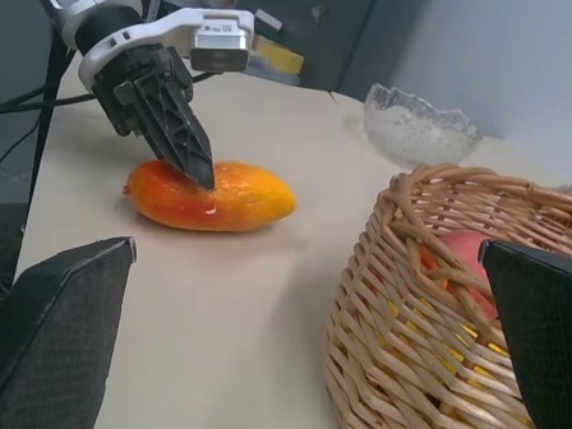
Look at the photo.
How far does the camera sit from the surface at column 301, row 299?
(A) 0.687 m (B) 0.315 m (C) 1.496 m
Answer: B
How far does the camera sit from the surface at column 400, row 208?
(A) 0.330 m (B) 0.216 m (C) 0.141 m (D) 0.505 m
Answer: B
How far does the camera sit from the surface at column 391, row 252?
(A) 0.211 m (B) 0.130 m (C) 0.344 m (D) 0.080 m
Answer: A
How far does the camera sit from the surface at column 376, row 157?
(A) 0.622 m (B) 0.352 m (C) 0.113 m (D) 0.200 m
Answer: A
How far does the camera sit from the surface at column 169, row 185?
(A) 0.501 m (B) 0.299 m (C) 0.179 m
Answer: B
